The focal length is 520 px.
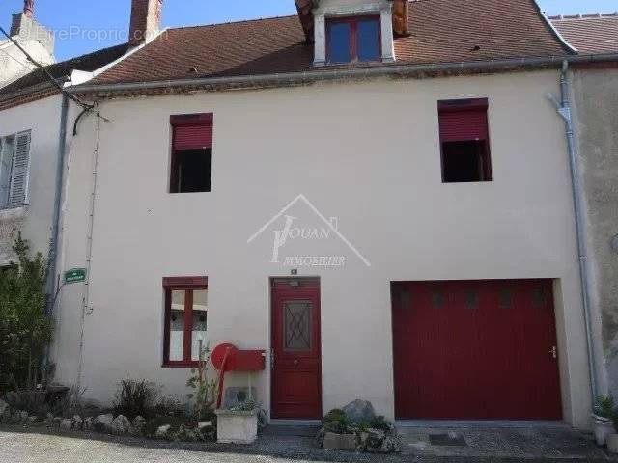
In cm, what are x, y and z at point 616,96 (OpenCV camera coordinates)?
(483, -212, 814)

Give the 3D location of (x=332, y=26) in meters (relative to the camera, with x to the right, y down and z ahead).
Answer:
(0.43, -3.74, 9.45)

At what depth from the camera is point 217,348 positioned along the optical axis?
311 inches

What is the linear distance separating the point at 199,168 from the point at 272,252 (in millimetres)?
2545

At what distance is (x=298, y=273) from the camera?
8250 millimetres

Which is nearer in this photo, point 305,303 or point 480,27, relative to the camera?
point 305,303

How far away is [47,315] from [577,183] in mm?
8740

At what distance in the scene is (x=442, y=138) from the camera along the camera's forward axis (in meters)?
8.54

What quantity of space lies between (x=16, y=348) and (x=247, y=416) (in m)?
3.94

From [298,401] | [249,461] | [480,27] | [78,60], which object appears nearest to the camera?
[249,461]

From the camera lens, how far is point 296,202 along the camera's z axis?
8438 mm

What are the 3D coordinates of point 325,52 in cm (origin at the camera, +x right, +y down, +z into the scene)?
(30, -320, 925)

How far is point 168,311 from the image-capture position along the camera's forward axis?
8.64m

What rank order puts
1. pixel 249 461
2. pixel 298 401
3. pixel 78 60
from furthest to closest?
pixel 78 60, pixel 298 401, pixel 249 461

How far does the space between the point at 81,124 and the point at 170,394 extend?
16.3 feet

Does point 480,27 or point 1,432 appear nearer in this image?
point 1,432

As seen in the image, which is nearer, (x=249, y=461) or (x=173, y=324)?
(x=249, y=461)

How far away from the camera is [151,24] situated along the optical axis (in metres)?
11.6

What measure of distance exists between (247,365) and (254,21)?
811cm

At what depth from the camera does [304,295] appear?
8344 mm

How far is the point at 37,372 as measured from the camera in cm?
840

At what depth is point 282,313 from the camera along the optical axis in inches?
328

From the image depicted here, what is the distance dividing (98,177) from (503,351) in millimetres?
7316
